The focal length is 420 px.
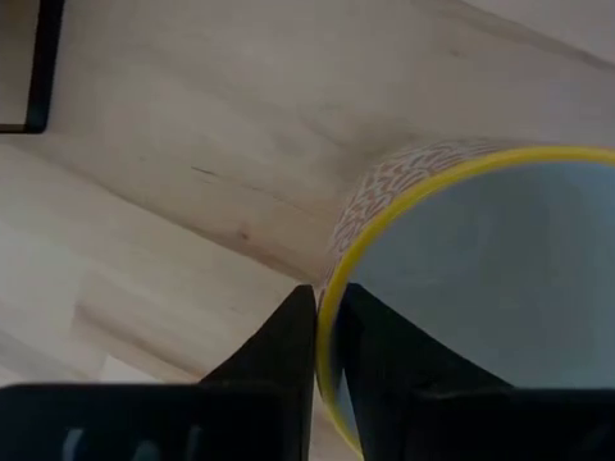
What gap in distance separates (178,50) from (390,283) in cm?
14.2

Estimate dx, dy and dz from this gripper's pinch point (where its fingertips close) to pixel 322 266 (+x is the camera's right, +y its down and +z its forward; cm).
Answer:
(0.0, -0.2, 9.2)

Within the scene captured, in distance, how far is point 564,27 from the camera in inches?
6.32

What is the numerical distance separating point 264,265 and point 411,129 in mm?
94

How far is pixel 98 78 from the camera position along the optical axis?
200 millimetres

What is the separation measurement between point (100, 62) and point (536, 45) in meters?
0.193

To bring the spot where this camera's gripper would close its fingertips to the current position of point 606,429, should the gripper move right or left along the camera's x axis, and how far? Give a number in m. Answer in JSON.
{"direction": "right", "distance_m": 0.019}

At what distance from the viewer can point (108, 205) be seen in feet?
0.707

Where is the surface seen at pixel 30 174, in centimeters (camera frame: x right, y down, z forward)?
(-15.1, -3.0, 22.0)

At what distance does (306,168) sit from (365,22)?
0.215 feet

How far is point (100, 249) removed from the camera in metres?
0.223

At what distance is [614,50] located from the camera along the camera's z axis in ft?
0.523

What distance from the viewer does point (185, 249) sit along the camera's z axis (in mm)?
213

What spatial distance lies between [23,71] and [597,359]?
0.246 metres

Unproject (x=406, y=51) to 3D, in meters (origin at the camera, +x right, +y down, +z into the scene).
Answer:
(0.041, -0.074, 0.173)

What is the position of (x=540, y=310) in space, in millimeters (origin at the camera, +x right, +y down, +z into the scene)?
(77, 26, 138)

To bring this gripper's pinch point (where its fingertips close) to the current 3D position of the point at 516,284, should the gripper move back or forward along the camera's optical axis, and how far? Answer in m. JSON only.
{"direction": "forward", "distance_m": 0.032}

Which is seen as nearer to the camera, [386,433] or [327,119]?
[386,433]

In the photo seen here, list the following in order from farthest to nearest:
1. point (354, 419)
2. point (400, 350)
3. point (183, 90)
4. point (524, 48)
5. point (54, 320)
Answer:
point (54, 320)
point (183, 90)
point (524, 48)
point (354, 419)
point (400, 350)

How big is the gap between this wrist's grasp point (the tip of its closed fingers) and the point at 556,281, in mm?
78

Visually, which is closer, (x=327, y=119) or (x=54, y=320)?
(x=327, y=119)

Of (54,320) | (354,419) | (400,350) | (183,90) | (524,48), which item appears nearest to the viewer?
(400,350)

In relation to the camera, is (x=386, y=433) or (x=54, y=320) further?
(x=54, y=320)

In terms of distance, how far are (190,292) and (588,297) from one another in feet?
0.573

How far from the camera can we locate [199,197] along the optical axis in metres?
0.205

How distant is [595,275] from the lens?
5.05 inches

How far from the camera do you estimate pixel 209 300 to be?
0.218 metres
